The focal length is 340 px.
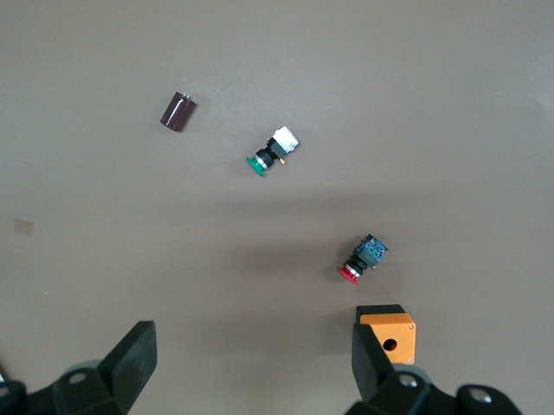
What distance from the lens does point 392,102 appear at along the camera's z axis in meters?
0.508

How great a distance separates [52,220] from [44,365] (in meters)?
0.266

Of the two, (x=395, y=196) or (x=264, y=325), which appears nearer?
(x=395, y=196)

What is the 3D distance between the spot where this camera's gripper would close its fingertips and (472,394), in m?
0.095

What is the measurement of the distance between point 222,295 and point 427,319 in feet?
1.161

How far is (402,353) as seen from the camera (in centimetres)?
51.6

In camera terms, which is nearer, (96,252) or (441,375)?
(96,252)

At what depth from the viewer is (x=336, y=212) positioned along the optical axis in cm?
53.9

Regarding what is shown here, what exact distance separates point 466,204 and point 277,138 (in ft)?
1.057

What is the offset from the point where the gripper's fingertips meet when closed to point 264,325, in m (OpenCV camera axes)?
(-0.015, 0.141, 0.411)

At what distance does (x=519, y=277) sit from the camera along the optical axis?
0.560 meters

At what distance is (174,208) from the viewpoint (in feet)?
1.760

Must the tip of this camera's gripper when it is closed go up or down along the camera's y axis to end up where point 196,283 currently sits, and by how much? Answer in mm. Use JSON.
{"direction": "down", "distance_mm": 65}

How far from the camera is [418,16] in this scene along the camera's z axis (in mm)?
487

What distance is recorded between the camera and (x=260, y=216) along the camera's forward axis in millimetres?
540

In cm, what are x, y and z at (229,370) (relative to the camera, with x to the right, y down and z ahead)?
(-8.7, 28.7, 59.0)

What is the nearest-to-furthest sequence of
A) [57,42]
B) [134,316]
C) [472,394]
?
[472,394] → [57,42] → [134,316]

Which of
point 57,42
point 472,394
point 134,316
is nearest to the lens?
point 472,394

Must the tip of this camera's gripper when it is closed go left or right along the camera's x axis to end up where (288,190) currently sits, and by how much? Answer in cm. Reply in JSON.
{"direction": "right", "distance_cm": 2.6}

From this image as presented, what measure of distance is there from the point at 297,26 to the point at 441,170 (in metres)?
0.312

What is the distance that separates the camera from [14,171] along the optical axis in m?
0.525

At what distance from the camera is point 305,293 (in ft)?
1.851

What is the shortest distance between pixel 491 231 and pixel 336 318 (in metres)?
0.294

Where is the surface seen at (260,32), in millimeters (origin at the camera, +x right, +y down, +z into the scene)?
(-27, -260, 490)

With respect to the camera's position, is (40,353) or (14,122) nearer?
(14,122)

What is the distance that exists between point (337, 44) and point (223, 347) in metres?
0.526

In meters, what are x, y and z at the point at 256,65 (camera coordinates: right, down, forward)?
(-0.034, -0.215, 0.498)
